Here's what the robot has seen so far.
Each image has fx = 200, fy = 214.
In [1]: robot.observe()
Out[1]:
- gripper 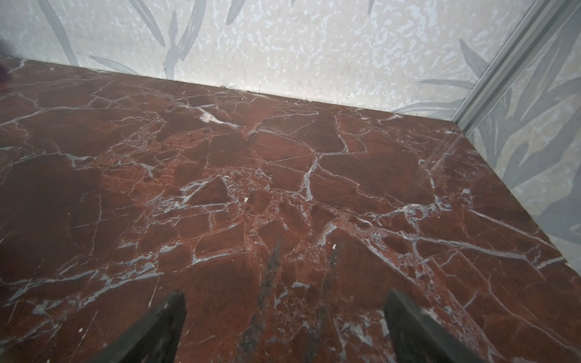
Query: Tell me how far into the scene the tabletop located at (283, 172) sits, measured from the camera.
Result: 10.1 in.
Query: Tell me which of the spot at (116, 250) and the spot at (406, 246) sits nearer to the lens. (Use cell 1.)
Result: The spot at (116, 250).
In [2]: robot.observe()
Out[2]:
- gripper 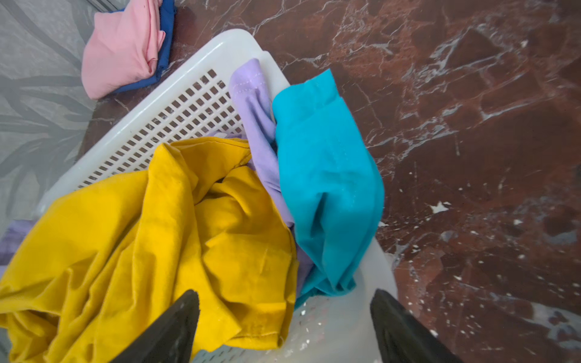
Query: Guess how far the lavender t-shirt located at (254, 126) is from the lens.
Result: 6.4 in.
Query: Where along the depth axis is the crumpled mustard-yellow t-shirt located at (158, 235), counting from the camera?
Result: 6.4 in.
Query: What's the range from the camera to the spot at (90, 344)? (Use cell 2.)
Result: 5.6 in.
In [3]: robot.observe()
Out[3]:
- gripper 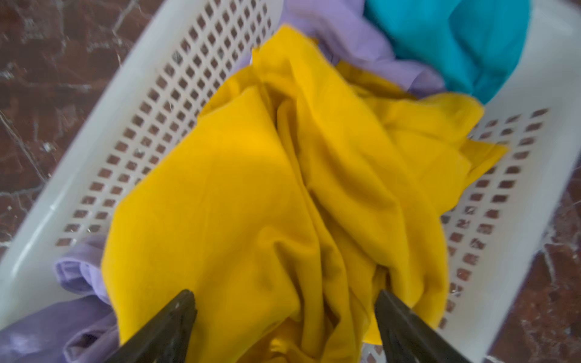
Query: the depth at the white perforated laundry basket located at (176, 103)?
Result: 6.5 in.
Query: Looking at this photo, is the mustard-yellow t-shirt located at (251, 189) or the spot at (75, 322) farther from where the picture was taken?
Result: The spot at (75, 322).
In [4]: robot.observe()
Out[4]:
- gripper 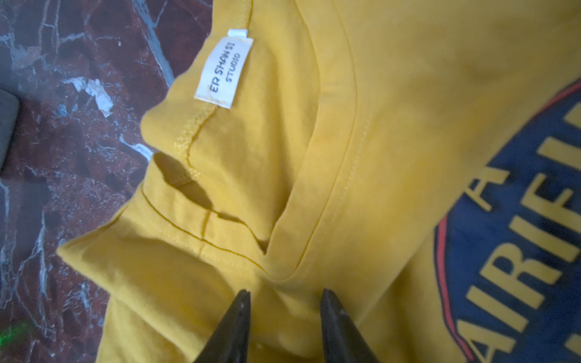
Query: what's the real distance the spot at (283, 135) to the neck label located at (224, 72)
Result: 1.7 in.
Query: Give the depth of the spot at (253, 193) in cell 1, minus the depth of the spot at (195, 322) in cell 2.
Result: 5.5 in.
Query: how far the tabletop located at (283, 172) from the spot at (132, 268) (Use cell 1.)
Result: 6.7 in.
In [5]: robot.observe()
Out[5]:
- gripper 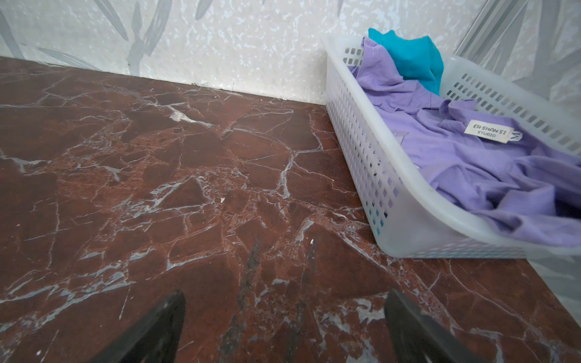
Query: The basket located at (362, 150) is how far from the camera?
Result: 8.4 in.
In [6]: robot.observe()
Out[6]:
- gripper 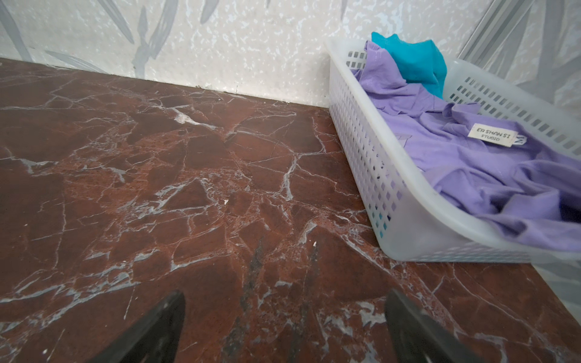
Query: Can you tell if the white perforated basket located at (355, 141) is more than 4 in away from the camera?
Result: Yes.
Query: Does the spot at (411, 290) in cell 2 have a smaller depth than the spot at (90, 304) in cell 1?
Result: No.
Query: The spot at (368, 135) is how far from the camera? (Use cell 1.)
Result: 12.8 in.
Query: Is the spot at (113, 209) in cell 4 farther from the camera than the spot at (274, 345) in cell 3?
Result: Yes.
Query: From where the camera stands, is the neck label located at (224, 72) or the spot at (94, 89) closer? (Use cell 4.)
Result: The neck label located at (224, 72).
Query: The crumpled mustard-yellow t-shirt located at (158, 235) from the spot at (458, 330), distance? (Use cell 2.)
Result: 9.8 in.
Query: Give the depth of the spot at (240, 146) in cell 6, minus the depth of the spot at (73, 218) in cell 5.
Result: 4.0 in.
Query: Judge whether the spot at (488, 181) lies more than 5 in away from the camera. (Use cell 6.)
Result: Yes.
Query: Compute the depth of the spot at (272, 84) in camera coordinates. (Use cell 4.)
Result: 4.0 in.
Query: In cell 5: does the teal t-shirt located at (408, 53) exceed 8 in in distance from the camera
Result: Yes.
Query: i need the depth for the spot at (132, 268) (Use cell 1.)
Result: 6.6 in.
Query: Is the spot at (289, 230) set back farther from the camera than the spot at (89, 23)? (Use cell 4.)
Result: No.
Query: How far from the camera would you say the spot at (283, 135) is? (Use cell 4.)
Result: 4.0 in.
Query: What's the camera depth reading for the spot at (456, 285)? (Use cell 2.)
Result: 6.7 in.
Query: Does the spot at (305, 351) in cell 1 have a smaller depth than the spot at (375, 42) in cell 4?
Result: No.
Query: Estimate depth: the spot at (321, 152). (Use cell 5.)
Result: 11.8 in.
